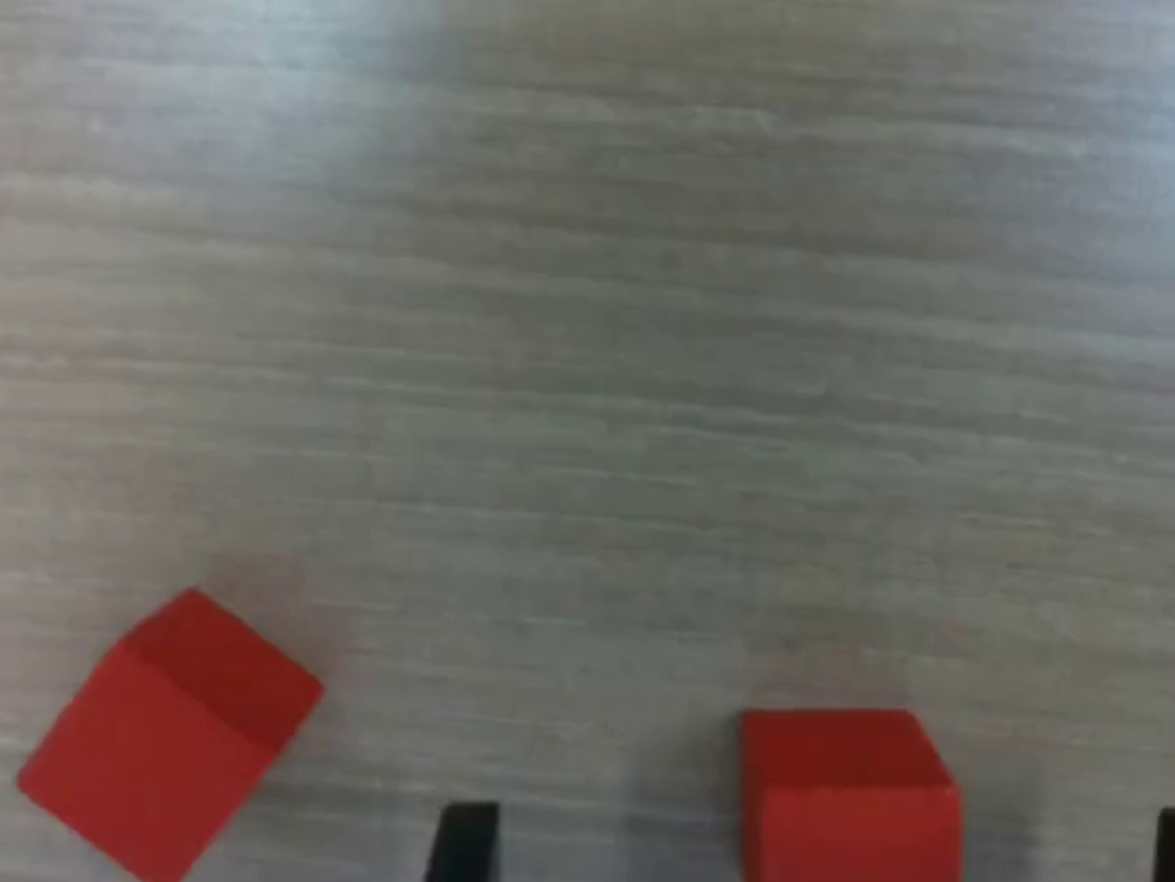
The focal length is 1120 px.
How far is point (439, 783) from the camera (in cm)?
17.4
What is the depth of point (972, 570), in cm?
16.6
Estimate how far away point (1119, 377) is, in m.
0.161
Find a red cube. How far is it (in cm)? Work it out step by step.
Location: (180, 717)
Edge pixels: (91, 676), (247, 793)
Span in the image = sqrt((247 - 91)^2 + (793 - 676)^2) = 195 px
Actual span ≈ 2.5 cm
Depth = focal length * actual span / span in the image = 1120 * 2.5 / 195 = 14.4 cm
